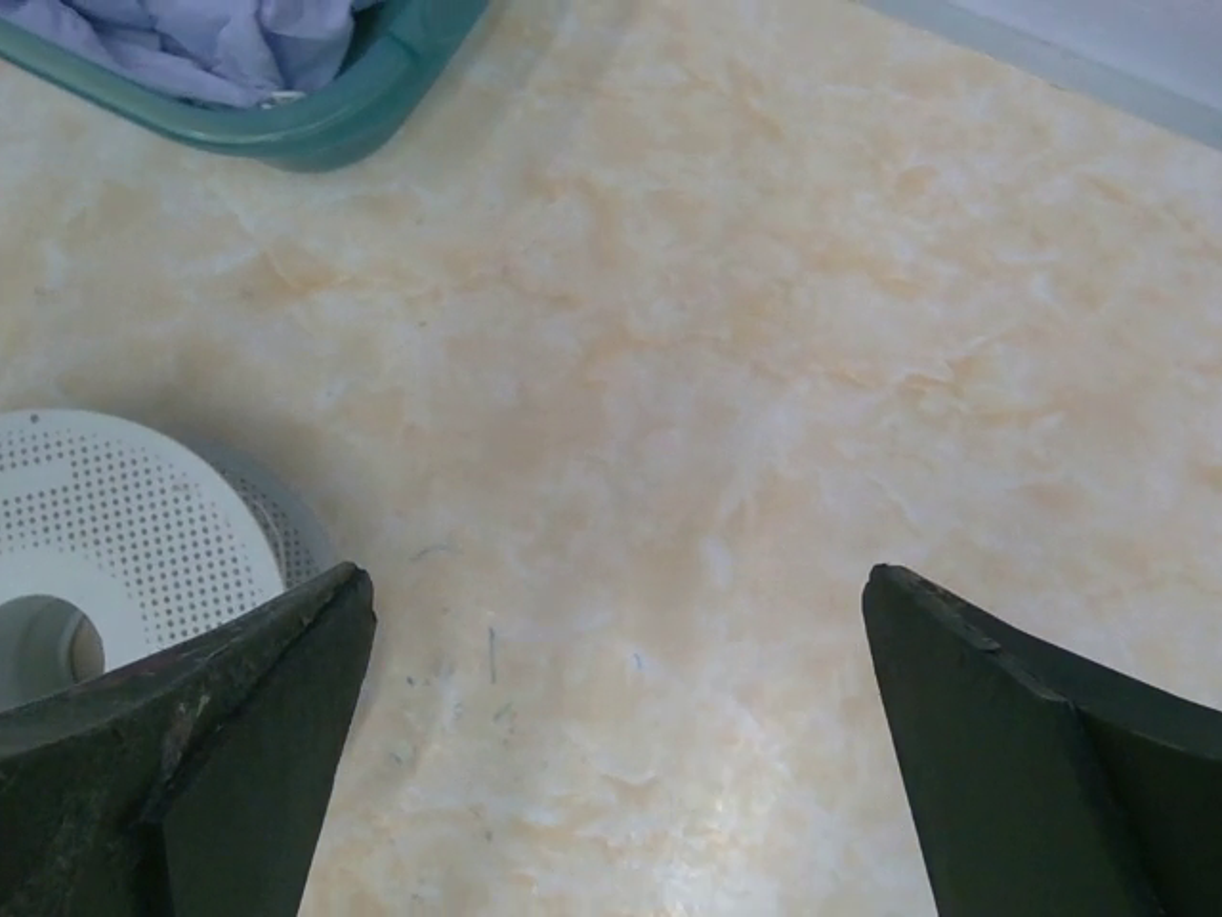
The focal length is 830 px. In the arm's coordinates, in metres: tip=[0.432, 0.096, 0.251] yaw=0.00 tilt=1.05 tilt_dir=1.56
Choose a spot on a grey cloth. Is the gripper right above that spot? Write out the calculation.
Grey cloth: at (226, 52)
Where the gripper would land: (622, 601)
Offset right in the picture ≈ -0.180 m
Offset up in the picture ≈ 0.239 m
Picture right, in the arm's axes = (cos(yaw), sin(yaw)) = (cos(0.00), sin(0.00)) = (1.000, 0.000)
Picture up, in the arm's axes = (-sin(yaw), cos(yaw)) = (0.000, 1.000)
Move = offset right · picture right + offset up · picture up = -0.180 · (1.000, 0.000) + 0.239 · (0.000, 1.000) = (-0.180, 0.239) m
New position = tip + move = (0.432, 0.096) + (-0.180, 0.239) = (0.252, 0.335) m
Distance to move = √((-0.180)² + 0.239²) = 0.299 m
Lined up (within 0.02 m)? 0.299 ≥ 0.02, so no
